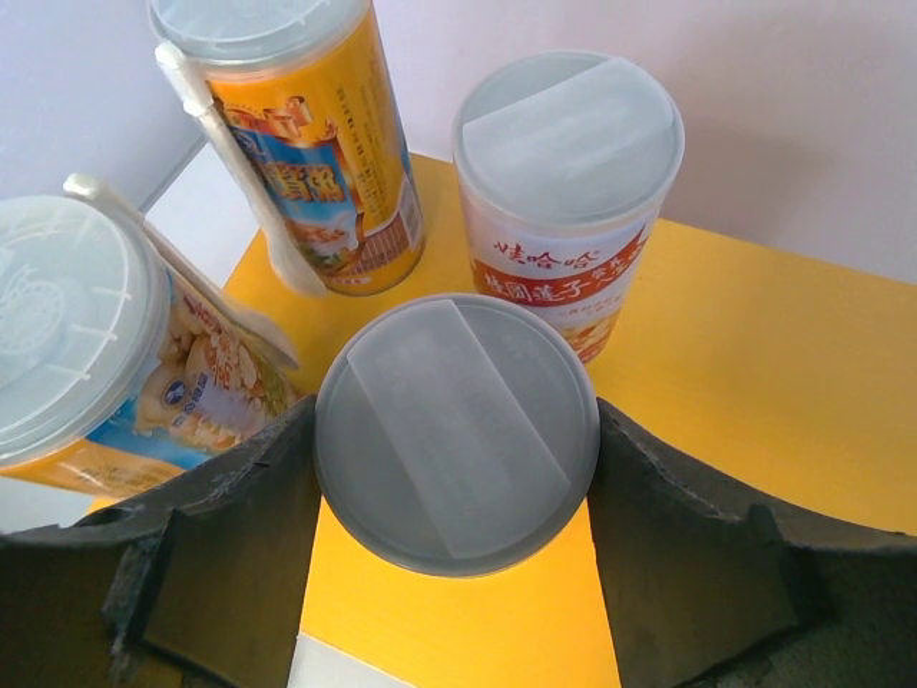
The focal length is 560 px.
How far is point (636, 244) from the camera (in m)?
0.172
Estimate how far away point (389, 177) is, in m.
0.222
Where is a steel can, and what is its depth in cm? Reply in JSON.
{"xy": [294, 70], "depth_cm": 16.0}
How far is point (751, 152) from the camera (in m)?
0.517
